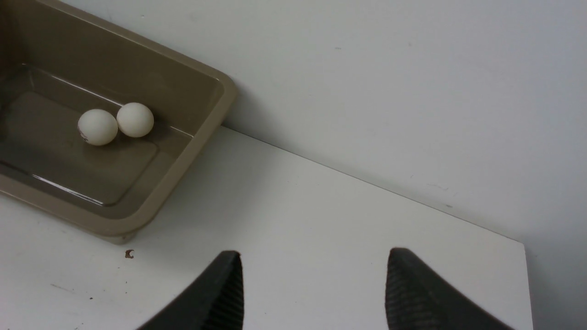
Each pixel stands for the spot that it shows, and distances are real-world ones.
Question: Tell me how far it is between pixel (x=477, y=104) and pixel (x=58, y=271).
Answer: 44.7 cm

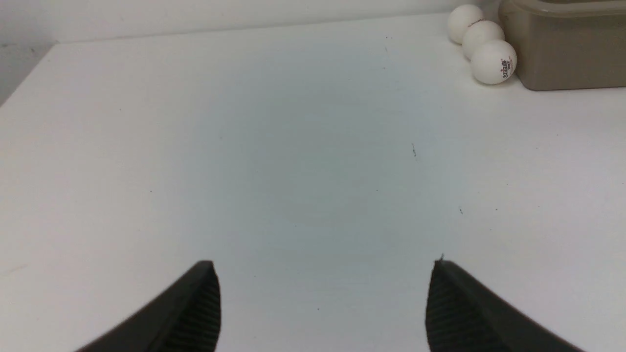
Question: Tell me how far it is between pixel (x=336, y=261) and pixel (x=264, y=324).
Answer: 6.0 cm

